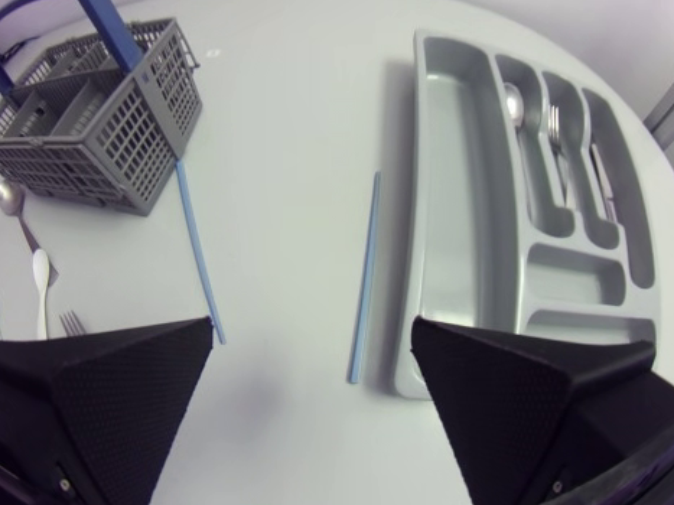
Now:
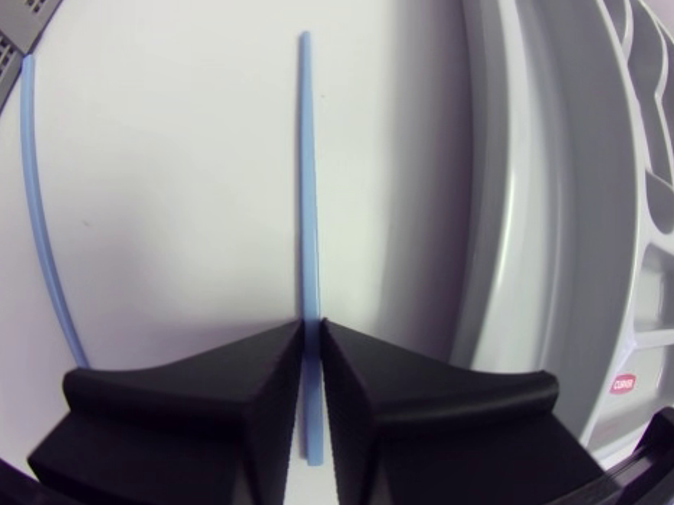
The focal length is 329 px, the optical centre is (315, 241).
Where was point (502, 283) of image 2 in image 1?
[416, 259]
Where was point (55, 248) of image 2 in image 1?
[209, 263]
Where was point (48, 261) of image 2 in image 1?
[203, 269]
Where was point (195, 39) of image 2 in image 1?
[283, 169]
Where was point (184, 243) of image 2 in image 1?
[282, 261]
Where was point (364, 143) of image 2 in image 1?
[365, 218]
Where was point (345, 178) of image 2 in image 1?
[356, 234]
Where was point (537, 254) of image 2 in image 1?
[467, 266]
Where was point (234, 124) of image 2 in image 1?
[305, 211]
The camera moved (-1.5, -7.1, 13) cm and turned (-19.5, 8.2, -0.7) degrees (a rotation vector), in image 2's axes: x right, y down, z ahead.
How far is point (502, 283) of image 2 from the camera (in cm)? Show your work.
In image 1: (416, 259)
Lens distortion: too large to triangulate
Depth by eye ≈ 7.9 cm
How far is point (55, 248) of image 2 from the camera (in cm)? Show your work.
In image 1: (209, 263)
Lens distortion: too large to triangulate
Depth by eye ≈ 10.4 cm
